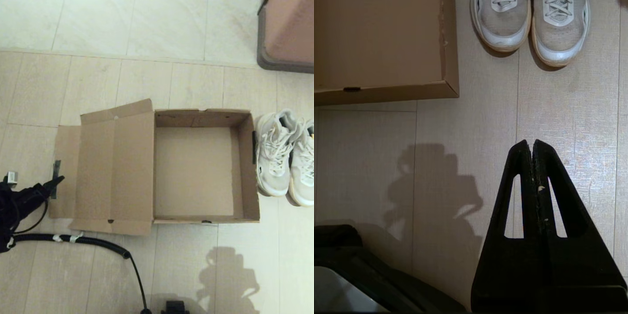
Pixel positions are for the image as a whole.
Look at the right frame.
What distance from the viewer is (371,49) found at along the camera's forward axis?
2.038ft

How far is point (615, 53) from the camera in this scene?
546mm

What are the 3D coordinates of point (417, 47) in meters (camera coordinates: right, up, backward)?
(-0.108, 0.225, -0.608)

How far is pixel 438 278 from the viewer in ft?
1.974

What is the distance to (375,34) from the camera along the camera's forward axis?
0.620 m

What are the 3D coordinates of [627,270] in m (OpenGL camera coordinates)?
(0.317, -0.231, -0.542)

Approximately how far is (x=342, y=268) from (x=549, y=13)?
52.6cm

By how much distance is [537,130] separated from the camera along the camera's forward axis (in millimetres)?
572

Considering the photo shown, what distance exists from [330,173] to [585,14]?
600mm

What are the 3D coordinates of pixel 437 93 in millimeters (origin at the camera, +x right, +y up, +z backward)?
(-62, 121, -563)

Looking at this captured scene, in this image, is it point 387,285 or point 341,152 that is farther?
point 341,152

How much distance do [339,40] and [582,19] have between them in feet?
1.610

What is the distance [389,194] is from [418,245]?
12.1 centimetres

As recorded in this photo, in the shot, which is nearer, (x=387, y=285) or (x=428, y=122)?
(x=387, y=285)

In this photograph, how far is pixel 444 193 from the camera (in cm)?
60.0

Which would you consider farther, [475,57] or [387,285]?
[475,57]

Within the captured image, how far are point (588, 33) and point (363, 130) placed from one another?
502mm

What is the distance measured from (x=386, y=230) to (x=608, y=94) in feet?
1.752

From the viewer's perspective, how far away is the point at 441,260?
601 mm

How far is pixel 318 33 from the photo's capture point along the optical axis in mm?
637

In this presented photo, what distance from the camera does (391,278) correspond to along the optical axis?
44.6cm
